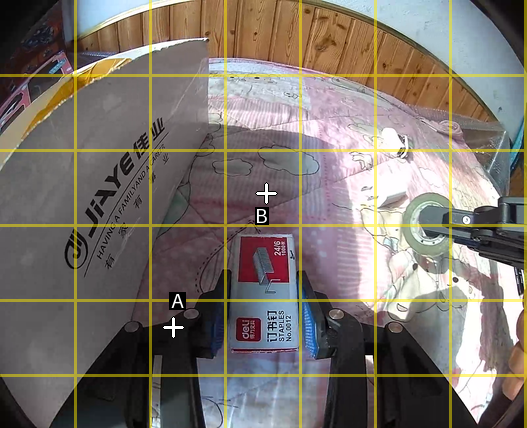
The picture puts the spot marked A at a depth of 6.6 centimetres.
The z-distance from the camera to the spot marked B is 18.3 centimetres.
